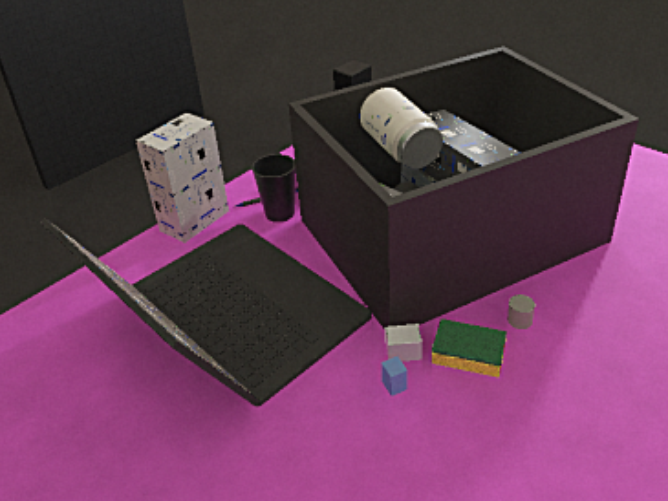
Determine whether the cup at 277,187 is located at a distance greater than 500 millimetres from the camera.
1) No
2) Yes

2)

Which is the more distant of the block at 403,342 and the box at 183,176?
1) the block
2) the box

2)

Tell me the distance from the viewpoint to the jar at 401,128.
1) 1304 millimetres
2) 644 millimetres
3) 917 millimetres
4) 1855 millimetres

3)

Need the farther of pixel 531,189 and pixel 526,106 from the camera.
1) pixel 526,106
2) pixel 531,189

1)

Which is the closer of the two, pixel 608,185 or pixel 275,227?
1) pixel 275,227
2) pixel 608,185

2)

